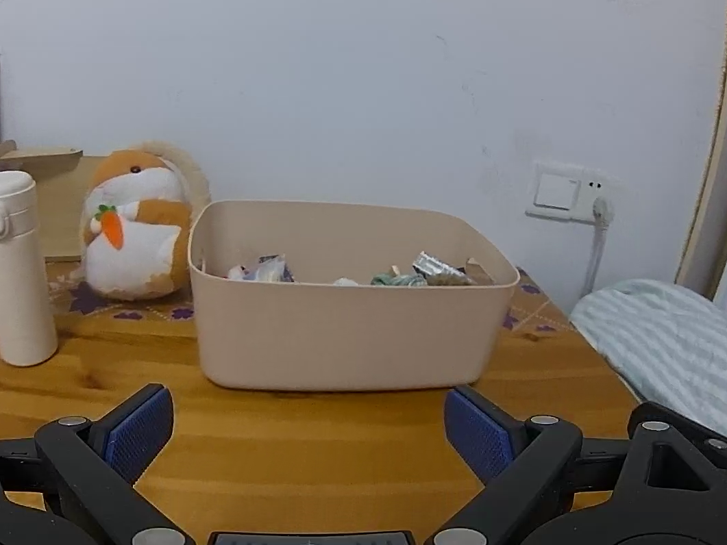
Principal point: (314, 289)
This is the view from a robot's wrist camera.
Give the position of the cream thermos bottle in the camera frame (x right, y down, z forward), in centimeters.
(-26.1, -0.2, 39.5)
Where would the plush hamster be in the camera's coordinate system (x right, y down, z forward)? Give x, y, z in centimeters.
(-18.2, -4.3, 52.0)
